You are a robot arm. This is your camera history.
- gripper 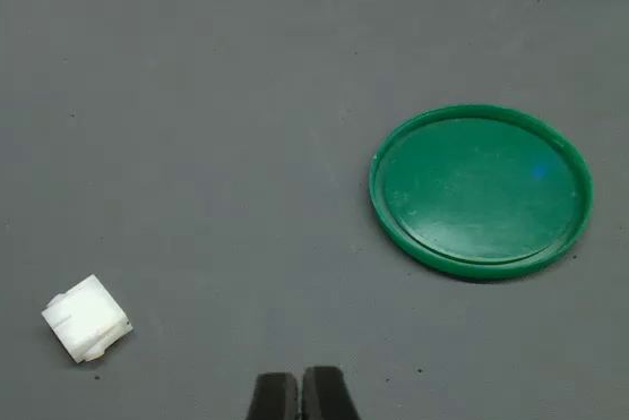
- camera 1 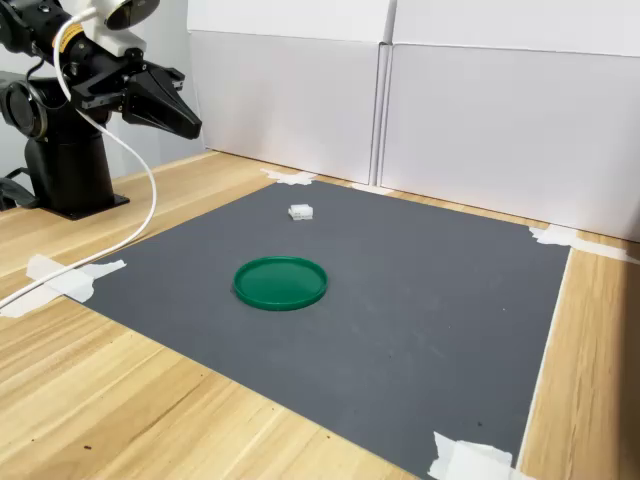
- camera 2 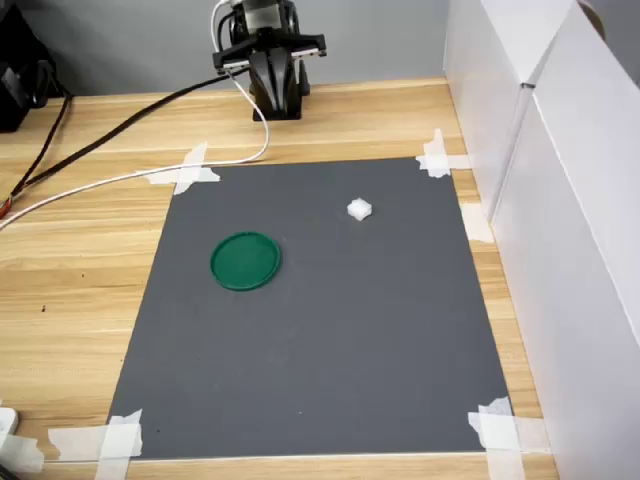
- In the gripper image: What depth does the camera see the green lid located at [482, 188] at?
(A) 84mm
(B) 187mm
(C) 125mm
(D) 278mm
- D
